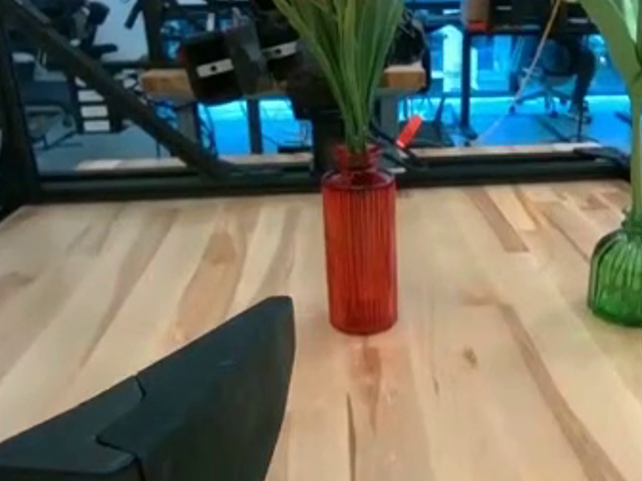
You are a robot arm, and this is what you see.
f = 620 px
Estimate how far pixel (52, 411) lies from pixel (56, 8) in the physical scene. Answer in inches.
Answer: roughly 71.2 inches
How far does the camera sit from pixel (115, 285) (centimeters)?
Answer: It's 55.7 centimeters away.
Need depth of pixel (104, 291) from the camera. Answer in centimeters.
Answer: Somewhere near 55.1 centimeters.
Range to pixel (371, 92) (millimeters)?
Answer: It's 400 millimeters away.
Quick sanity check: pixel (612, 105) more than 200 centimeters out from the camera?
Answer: Yep.
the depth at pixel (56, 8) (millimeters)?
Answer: Looks like 1920 millimeters.
